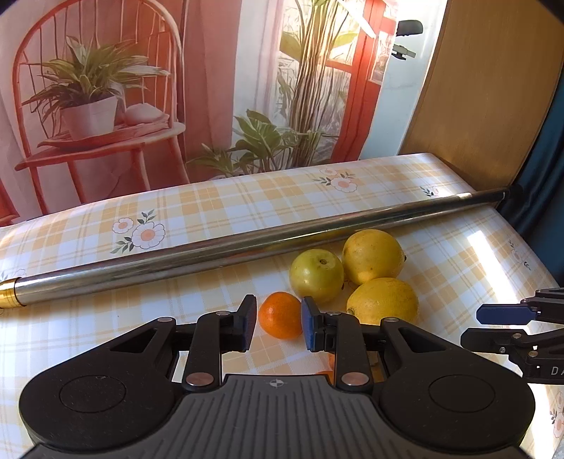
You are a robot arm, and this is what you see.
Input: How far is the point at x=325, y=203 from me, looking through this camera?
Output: 322 millimetres, roughly.
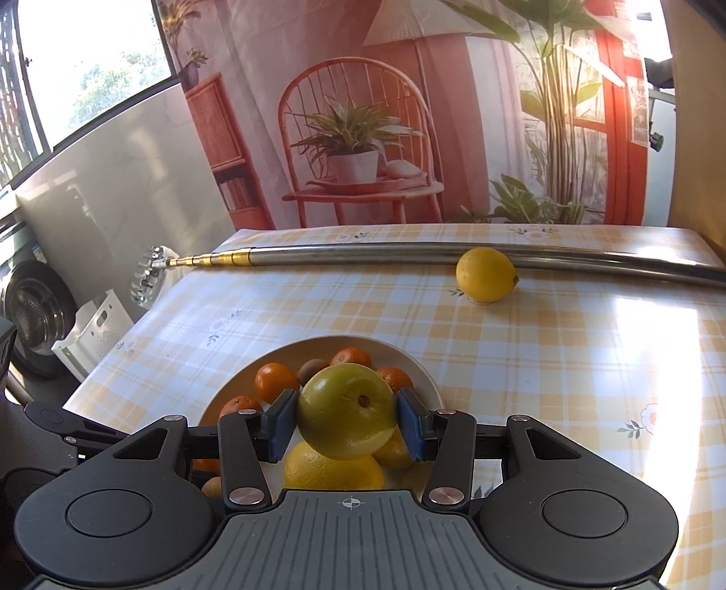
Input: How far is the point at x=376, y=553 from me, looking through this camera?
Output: 44 millimetres, roughly.
